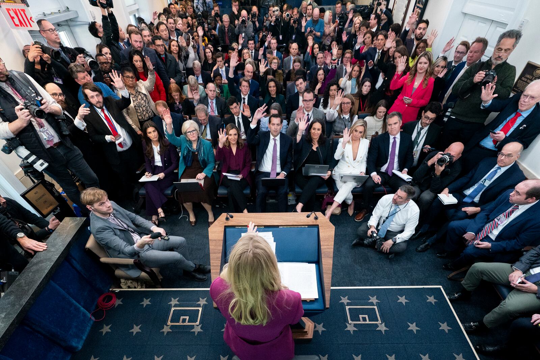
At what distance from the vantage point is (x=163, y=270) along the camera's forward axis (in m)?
3.21

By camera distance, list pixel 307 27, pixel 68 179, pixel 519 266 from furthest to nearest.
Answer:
1. pixel 307 27
2. pixel 68 179
3. pixel 519 266

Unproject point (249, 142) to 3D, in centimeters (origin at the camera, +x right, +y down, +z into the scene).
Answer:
(-31, -57, 384)

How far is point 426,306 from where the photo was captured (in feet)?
8.70

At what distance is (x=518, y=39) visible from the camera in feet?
10.6

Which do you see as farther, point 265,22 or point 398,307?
point 265,22

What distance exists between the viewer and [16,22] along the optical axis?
145 inches

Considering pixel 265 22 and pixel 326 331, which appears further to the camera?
pixel 265 22

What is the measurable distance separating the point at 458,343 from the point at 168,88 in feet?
18.2

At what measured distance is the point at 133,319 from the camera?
2.58 m

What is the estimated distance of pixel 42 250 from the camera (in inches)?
88.0

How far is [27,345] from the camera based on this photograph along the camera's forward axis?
1.90 metres

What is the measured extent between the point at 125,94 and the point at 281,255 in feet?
11.3

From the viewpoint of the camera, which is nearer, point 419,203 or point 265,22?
point 419,203

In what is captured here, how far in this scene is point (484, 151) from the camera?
3418 millimetres

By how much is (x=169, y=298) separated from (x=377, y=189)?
3082 mm

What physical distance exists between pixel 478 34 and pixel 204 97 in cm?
556

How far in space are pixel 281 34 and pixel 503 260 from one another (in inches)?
345

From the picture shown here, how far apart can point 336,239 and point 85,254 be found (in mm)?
2984

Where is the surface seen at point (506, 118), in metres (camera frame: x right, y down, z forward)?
(3.07, -0.79, 3.28)

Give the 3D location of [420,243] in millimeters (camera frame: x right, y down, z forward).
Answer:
(2070, 876, 3490)

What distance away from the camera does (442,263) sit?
3.22 m

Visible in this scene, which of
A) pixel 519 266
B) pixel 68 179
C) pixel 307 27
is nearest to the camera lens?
pixel 519 266
